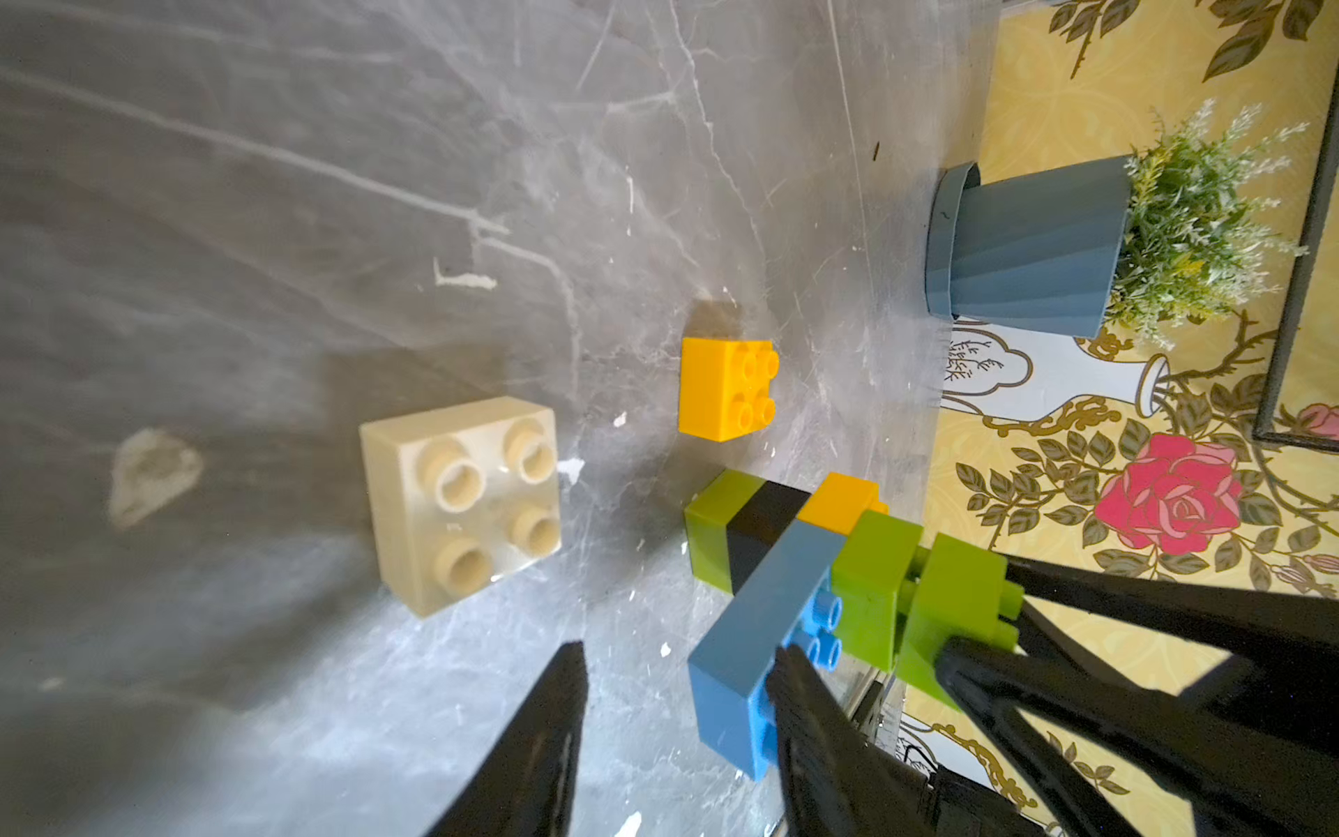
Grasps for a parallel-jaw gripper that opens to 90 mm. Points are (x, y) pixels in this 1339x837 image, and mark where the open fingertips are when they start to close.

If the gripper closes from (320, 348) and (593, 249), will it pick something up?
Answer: No

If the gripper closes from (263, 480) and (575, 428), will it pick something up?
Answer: Yes

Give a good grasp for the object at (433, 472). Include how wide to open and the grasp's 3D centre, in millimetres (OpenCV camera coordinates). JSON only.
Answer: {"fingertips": [[305, 538], [561, 455]], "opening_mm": 54, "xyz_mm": [-46, 16, 100]}

